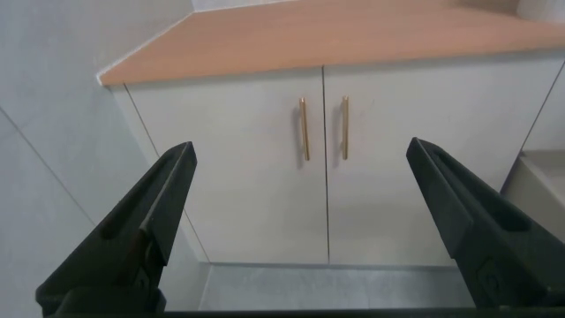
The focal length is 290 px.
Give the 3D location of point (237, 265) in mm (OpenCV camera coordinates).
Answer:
(-162, 390, 1083)

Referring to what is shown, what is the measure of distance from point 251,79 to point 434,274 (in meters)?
0.905

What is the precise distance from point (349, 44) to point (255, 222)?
1.738 ft

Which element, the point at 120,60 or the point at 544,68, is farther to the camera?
the point at 120,60

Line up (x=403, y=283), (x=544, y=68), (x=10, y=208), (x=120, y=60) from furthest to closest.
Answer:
(x=403, y=283) > (x=120, y=60) > (x=544, y=68) > (x=10, y=208)

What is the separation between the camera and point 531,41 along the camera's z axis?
47.1 centimetres

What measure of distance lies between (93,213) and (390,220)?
0.712m

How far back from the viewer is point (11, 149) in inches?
16.00

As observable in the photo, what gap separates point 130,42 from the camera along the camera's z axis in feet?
2.176

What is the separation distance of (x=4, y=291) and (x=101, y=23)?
501mm

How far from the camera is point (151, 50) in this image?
2.221 ft

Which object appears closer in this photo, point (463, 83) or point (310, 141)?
point (463, 83)

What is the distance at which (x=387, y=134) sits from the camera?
0.608 m

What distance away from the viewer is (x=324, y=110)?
58.6 cm

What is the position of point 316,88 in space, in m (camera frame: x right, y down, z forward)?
(0.070, -0.144, 0.554)

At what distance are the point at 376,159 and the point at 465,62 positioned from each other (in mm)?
255

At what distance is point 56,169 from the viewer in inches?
18.58

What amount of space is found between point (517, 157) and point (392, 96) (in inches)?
13.44

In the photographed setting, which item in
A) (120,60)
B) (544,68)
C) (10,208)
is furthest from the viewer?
(120,60)

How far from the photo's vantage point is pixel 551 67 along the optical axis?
1.620ft

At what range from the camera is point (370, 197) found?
2.408 ft

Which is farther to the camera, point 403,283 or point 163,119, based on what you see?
point 403,283

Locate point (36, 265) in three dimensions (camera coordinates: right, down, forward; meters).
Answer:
(-0.380, 0.160, 0.438)
